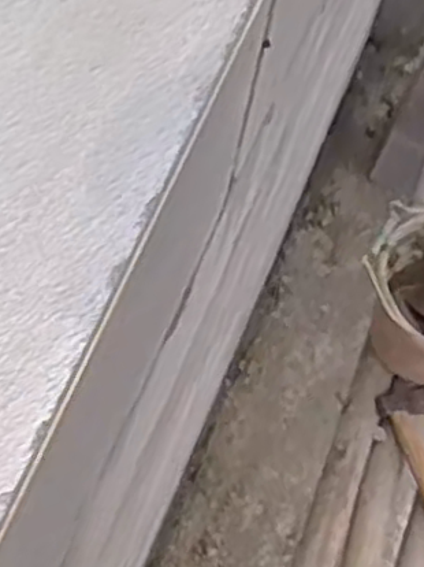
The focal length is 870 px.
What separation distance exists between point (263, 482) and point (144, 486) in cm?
29.3

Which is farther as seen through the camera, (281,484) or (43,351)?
(281,484)

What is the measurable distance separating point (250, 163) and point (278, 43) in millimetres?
309

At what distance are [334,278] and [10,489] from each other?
205.0 centimetres

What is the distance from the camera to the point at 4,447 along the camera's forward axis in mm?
248

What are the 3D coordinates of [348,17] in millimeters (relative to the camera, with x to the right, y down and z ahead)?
(348, -683, 2410)

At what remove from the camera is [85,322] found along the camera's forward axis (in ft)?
0.885

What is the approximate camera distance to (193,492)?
1.971m

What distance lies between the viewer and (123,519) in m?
1.835

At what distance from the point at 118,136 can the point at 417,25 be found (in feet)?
7.752

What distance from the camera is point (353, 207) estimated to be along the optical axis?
7.765 feet

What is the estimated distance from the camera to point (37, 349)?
0.865ft

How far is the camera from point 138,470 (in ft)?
6.173

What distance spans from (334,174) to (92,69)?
2.176 meters

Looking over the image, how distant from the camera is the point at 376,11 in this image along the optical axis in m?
2.489

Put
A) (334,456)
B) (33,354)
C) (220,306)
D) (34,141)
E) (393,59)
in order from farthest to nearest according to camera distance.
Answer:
1. (393,59)
2. (220,306)
3. (334,456)
4. (34,141)
5. (33,354)

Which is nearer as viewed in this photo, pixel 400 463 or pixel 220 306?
pixel 400 463

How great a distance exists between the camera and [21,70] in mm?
310

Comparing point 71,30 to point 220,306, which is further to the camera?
point 220,306

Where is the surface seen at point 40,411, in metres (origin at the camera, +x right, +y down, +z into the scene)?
(-0.051, 0.038, 0.254)

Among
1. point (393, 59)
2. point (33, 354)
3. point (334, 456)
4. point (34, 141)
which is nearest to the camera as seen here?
point (33, 354)

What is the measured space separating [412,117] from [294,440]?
0.895m

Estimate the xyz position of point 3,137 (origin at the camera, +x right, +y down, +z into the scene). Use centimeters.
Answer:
(-7.0, -4.9, 29.7)
